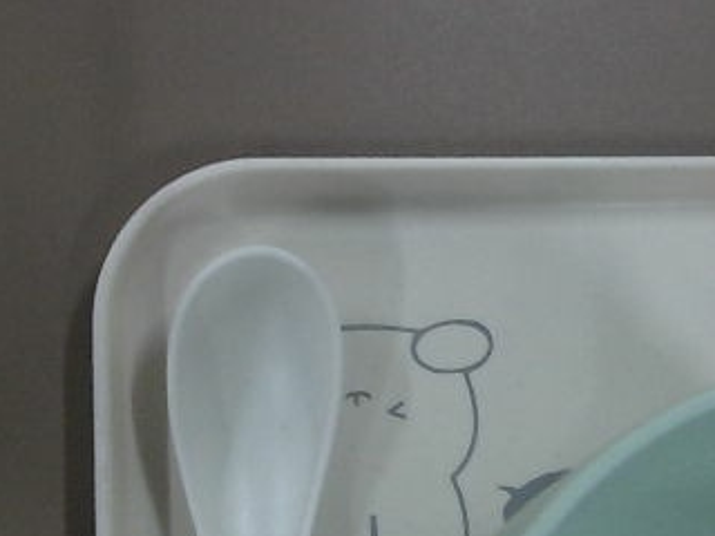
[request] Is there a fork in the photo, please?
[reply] No, there is no fork in view.
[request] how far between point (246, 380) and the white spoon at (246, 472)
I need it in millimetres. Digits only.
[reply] 19
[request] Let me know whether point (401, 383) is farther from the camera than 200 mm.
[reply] yep
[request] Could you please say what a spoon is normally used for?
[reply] Eating or stirring food.
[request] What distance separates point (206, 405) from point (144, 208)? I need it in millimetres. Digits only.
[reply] 43
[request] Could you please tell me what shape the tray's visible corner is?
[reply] The visible corner of the tray is rounded.
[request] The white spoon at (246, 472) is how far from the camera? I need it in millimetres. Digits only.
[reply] 214
